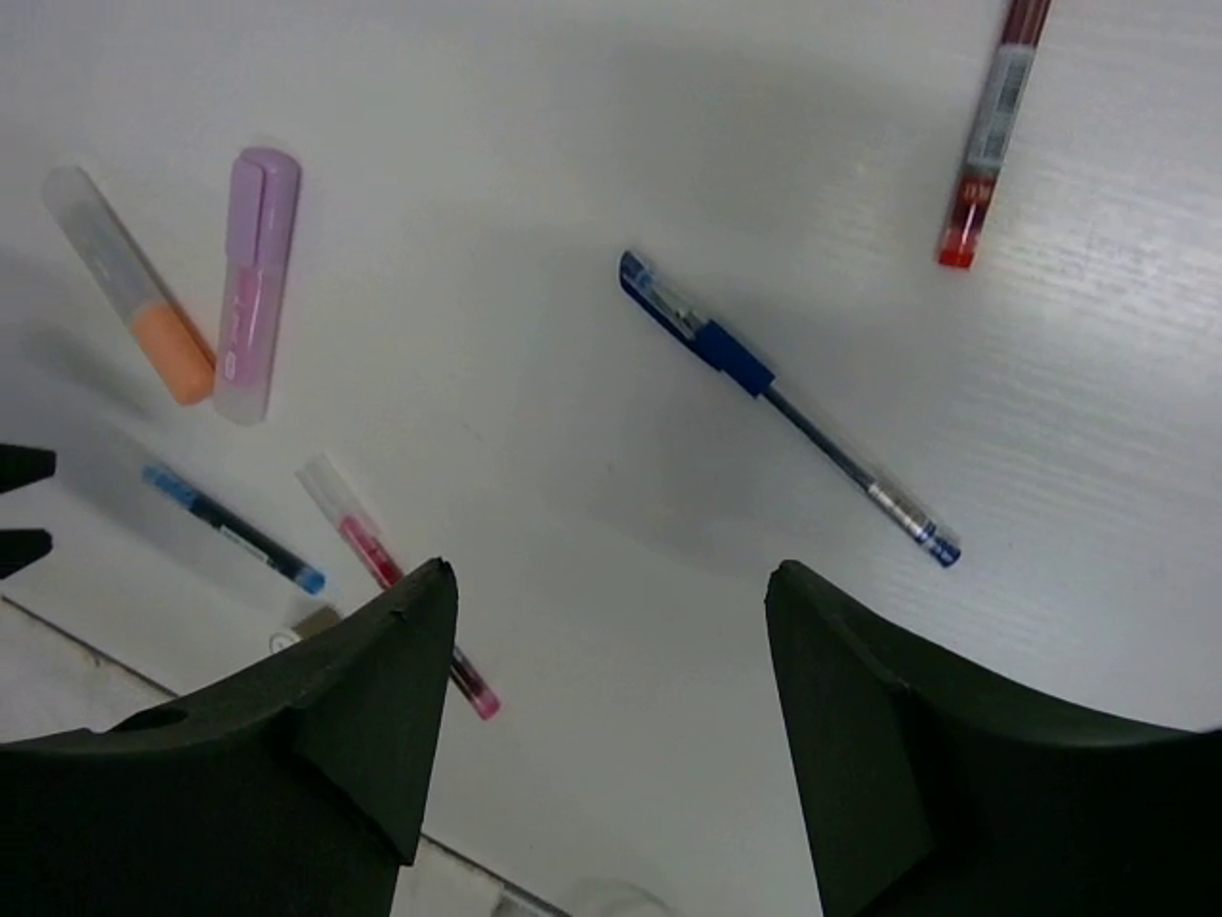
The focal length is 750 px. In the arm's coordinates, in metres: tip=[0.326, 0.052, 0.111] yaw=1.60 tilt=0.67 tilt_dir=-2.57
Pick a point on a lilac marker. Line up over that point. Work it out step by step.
Lilac marker: pixel (264, 180)
Spot straight below the gripper: (750, 430)
Offset right in the image ≈ -0.191 m
Offset up in the image ≈ 0.087 m
Image right, in the arm's axes = (cos(yaw), sin(yaw)) = (cos(1.60), sin(1.60)) = (-0.029, 1.000)
Image up, in the arm's axes = (-sin(yaw), cos(yaw)) = (-1.000, -0.029)
Move = offset right · image right + offset up · image up = -0.191 · (-0.029, 1.000) + 0.087 · (-1.000, -0.029) = (-0.081, -0.194) m
New position = tip + move = (0.326, 0.052) + (-0.081, -0.194) = (0.245, -0.142) m
Distance to move = √((-0.081)² + (-0.194)²) = 0.210 m
Lined up before the move (within 0.02 m)? 0.210 ≥ 0.02, so no
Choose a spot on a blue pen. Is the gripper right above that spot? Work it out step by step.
Blue pen: pixel (697, 333)
Spot straight below the gripper: (750, 430)
Offset right in the image ≈ -0.018 m
Offset up in the image ≈ 0.034 m
Image right, in the arm's axes = (cos(yaw), sin(yaw)) = (cos(1.60), sin(1.60)) = (-0.029, 1.000)
Image up, in the arm's axes = (-sin(yaw), cos(yaw)) = (-1.000, -0.029)
Move = offset right · image right + offset up · image up = -0.018 · (-0.029, 1.000) + 0.034 · (-1.000, -0.029) = (-0.033, -0.019) m
New position = tip + move = (0.326, 0.052) + (-0.033, -0.019) = (0.293, 0.033) m
Distance to move = √((-0.033)² + (-0.019)²) = 0.038 m
Lined up (within 0.02 m)? 0.038 ≥ 0.02, so no
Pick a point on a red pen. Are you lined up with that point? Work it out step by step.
Red pen: pixel (990, 157)
Spot straight below the gripper: (750, 430)
Offset right in the image ≈ 0.065 m
Offset up in the image ≈ 0.085 m
Image right, in the arm's axes = (cos(yaw), sin(yaw)) = (cos(1.60), sin(1.60)) = (-0.029, 1.000)
Image up, in the arm's axes = (-sin(yaw), cos(yaw)) = (-1.000, -0.029)
Move = offset right · image right + offset up · image up = 0.065 · (-0.029, 1.000) + 0.085 · (-1.000, -0.029) = (-0.087, 0.063) m
New position = tip + move = (0.326, 0.052) + (-0.087, 0.063) = (0.239, 0.115) m
Distance to move = √((-0.087)² + 0.063²) = 0.107 m
Lined up (within 0.02 m)? 0.107 ≥ 0.02, so no
